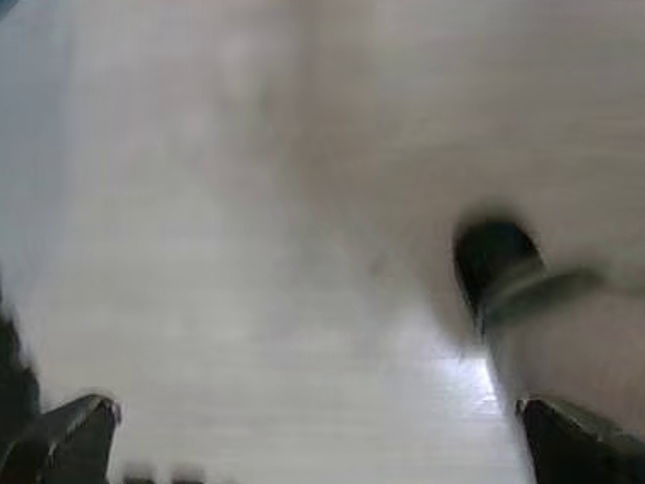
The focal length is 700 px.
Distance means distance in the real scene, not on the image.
Between pixel (69, 361) and pixel (580, 414), the distance is twenty-six inches.
Going straight from pixel (355, 334) to pixel (262, 260) covers four inches.
The distance between the lens and pixel (355, 334) is twenty-five inches.
Ranking pixel (580, 414) and pixel (262, 260) by depth, the farther comes out as pixel (262, 260).
